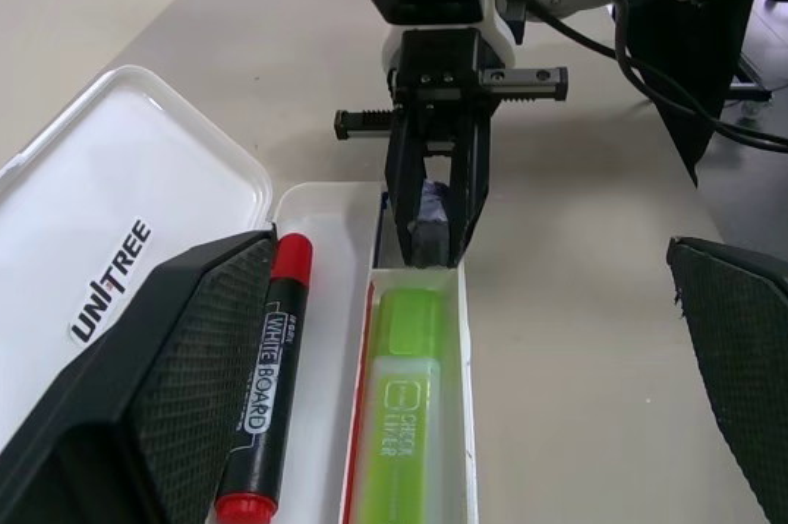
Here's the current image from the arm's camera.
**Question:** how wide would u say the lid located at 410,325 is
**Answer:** 0.9 inches.

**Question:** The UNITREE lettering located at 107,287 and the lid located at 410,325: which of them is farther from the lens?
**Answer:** The lid.

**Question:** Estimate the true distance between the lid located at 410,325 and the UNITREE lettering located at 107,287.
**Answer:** 4.1 inches.

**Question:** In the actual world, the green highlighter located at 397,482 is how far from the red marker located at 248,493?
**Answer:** 1.8 inches.

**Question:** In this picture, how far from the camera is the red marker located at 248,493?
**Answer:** 6.7 inches.

